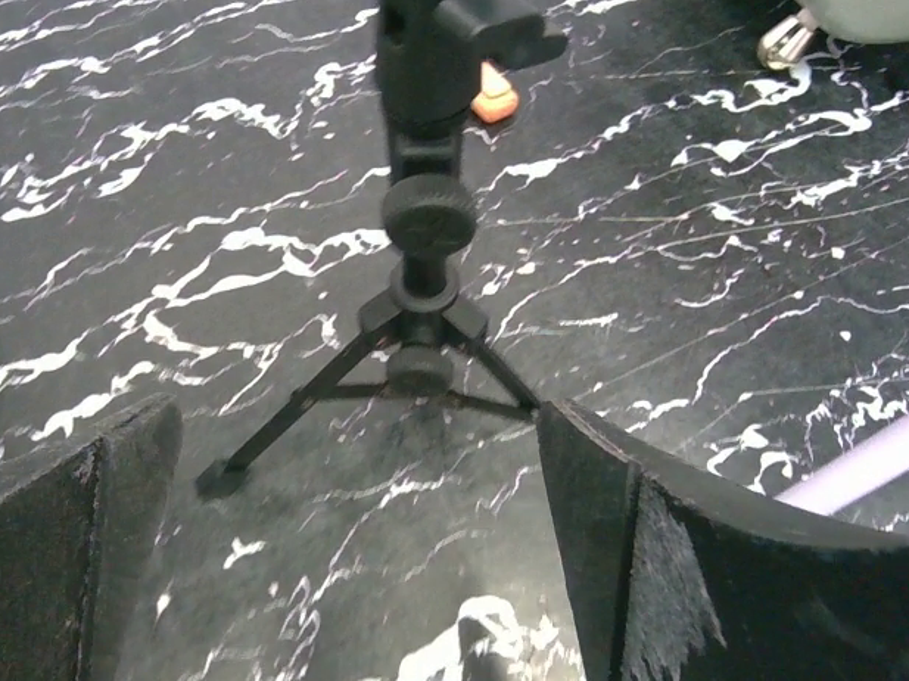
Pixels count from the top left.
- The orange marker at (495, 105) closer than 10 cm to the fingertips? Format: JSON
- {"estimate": false}
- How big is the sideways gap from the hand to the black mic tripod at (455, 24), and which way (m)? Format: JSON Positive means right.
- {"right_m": 0.020}
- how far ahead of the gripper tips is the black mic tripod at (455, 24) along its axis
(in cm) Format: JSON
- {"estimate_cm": 3.3}
